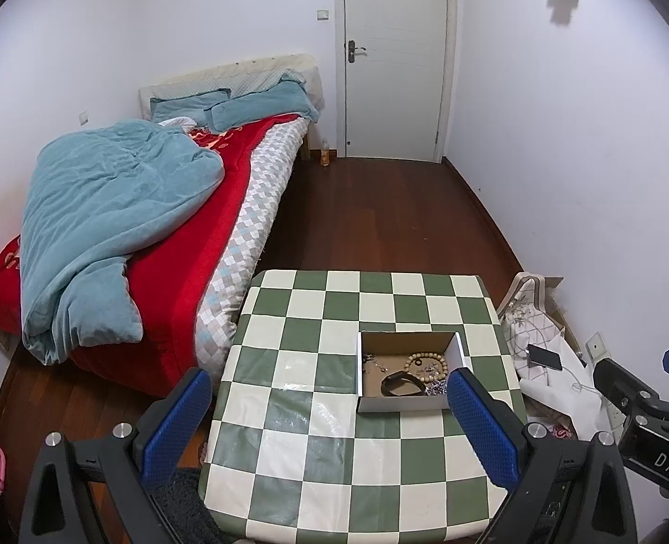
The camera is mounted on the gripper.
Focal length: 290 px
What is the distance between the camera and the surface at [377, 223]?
161.3cm.

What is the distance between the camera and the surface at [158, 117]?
180.9cm.

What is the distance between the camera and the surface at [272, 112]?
168.9cm.

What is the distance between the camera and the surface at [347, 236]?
152.6cm.

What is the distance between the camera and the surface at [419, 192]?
190.8cm.

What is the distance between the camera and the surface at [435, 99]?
193.6cm.

